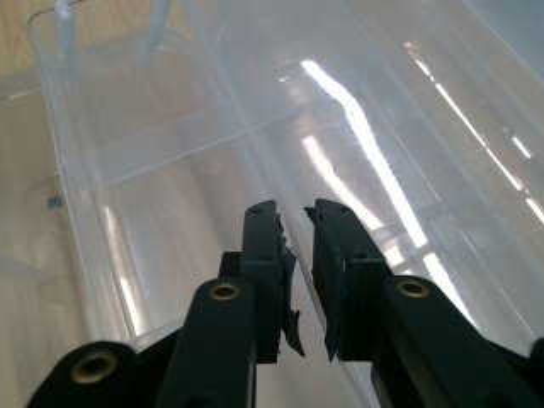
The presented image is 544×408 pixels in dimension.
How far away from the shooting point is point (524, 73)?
1.188 ft

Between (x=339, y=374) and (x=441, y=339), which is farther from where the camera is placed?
(x=339, y=374)

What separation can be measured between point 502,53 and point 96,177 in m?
0.409

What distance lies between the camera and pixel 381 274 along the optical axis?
0.246 feet

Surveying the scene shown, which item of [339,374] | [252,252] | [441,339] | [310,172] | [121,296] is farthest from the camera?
[310,172]

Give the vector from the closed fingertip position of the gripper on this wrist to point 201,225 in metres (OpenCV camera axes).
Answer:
(-0.065, 0.011, 0.191)

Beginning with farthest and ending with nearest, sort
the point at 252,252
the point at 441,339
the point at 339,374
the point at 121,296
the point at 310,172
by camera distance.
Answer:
the point at 310,172, the point at 121,296, the point at 339,374, the point at 252,252, the point at 441,339

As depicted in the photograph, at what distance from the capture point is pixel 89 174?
12.75 inches

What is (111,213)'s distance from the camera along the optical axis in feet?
1.013

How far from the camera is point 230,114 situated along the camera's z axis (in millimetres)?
347

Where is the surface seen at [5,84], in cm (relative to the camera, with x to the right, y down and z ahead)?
(-26.8, -12.1, 36.3)

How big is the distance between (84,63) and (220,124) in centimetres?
16.7

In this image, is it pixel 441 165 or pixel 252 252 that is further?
pixel 441 165

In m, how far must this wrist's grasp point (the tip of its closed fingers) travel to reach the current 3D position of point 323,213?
0.017

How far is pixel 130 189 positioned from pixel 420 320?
29.8 centimetres

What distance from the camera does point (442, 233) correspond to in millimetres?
300

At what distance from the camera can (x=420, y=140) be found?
1.097 feet

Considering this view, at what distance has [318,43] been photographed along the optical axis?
14.87 inches

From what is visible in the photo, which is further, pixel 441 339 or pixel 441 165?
pixel 441 165

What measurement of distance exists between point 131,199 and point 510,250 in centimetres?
31.2

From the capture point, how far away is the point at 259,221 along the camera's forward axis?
0.096 meters

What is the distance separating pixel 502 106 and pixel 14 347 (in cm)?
45.9

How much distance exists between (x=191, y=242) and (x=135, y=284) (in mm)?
54

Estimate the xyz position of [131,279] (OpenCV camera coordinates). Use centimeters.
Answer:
(-11.0, 5.9, 28.7)

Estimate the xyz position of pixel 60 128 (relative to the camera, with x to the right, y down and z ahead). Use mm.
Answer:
(-200, -72, 344)

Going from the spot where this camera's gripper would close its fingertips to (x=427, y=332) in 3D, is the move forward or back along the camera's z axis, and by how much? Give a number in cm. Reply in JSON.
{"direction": "back", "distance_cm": 5.4}

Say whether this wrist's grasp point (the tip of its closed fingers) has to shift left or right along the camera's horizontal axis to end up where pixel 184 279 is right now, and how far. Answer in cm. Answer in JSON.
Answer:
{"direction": "left", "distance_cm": 7.5}
